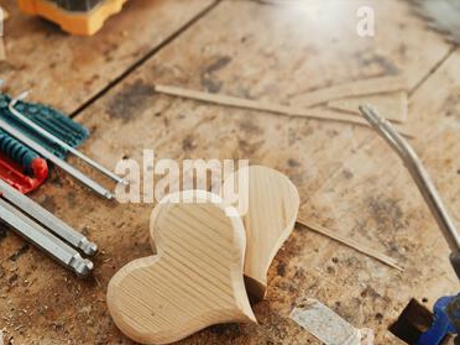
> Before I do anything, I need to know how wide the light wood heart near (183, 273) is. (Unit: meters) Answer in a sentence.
For the light wood heart near (183, 273), the width is 0.095 meters.
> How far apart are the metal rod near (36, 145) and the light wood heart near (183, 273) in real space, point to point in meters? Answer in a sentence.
The light wood heart near (183, 273) lies at a distance from the metal rod near (36, 145) of about 0.147 meters.
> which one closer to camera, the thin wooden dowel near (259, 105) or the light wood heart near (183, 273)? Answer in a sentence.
Out of the thin wooden dowel near (259, 105) and the light wood heart near (183, 273), closest to the camera is the light wood heart.
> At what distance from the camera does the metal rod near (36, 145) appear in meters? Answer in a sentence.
The range from the camera to the metal rod near (36, 145) is 0.619 meters.
